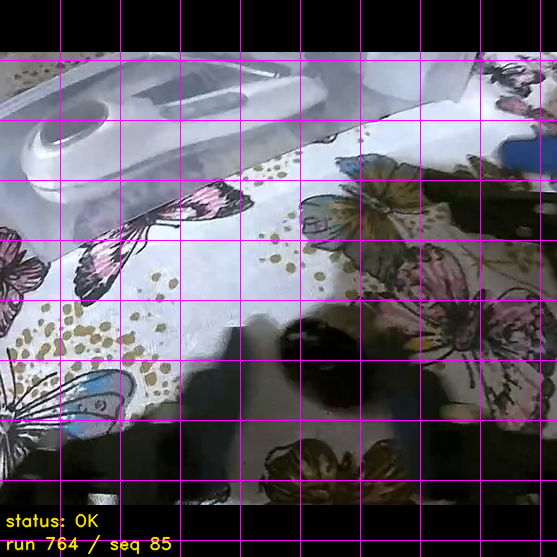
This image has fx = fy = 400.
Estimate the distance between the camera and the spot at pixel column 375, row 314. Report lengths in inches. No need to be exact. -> Its depth is about 5 in.
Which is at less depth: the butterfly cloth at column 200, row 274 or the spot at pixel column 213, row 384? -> That's the spot at pixel column 213, row 384.
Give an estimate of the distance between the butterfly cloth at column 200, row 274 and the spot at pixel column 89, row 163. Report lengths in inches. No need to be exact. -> roughly 2 in
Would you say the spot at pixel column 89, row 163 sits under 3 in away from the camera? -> no
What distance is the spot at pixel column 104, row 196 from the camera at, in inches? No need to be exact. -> Approximately 6 in.
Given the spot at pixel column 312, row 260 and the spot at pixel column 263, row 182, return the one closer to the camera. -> Closer: the spot at pixel column 312, row 260
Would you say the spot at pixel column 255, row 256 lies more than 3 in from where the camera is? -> yes
